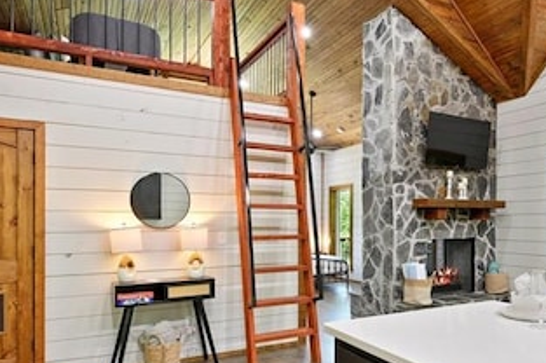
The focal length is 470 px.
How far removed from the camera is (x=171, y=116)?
4.57 meters

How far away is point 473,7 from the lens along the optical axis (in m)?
4.99

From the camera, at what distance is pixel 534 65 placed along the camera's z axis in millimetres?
5042

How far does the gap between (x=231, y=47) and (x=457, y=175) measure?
2945 millimetres

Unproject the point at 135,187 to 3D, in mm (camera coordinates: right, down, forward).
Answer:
(-1155, 79, 4382)

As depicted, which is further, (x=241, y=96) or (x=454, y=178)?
(x=454, y=178)

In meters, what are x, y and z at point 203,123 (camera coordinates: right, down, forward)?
(-0.61, -0.52, 4.66)

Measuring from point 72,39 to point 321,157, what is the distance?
7120mm

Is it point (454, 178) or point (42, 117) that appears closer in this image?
point (42, 117)

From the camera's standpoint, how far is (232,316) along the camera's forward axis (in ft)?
15.1

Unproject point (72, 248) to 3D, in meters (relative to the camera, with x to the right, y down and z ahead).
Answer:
(-1.60, 0.58, 4.15)

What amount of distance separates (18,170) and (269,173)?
6.76 feet

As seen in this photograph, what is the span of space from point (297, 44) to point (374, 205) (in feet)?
6.47

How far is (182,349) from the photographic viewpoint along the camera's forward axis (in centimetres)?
433

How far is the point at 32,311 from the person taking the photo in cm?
400

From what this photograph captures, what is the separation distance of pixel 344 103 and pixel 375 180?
3198 mm

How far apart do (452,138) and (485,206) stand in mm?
895

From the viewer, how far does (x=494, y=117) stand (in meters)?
5.73

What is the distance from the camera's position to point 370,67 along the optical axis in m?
5.70

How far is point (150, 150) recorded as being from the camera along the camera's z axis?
14.7 ft

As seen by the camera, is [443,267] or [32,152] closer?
[32,152]
